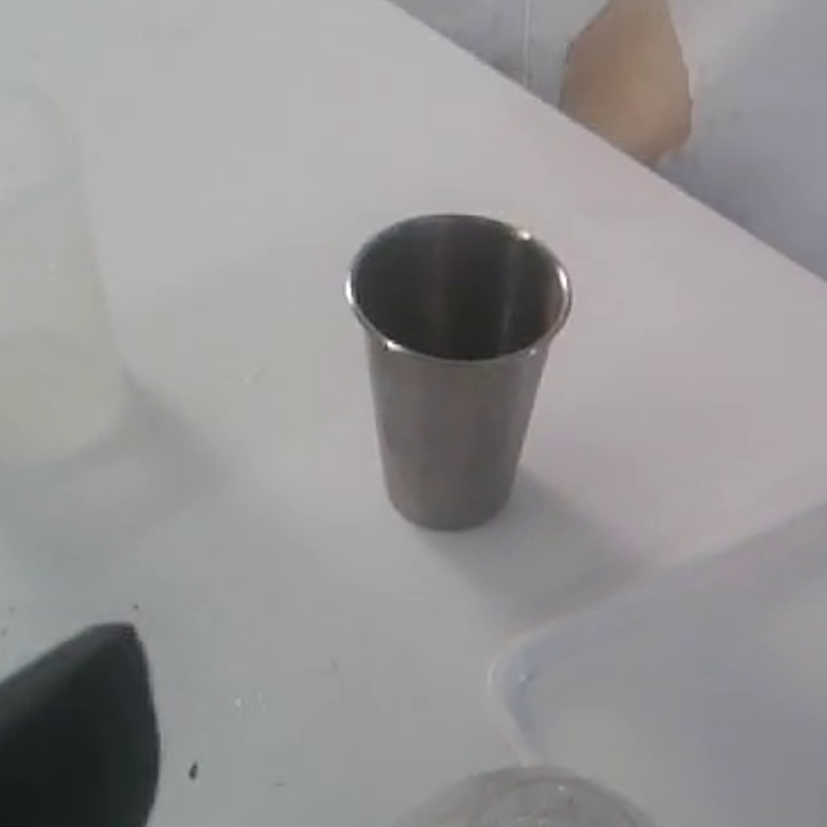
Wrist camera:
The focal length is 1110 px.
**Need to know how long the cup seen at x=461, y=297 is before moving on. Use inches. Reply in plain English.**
Best guess, 5.2 inches.

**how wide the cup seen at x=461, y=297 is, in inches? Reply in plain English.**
Close to 2.8 inches.

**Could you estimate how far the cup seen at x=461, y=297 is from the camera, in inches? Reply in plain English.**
Estimated at 18.9 inches.

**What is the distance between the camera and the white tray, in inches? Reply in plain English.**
Close to 18.8 inches.

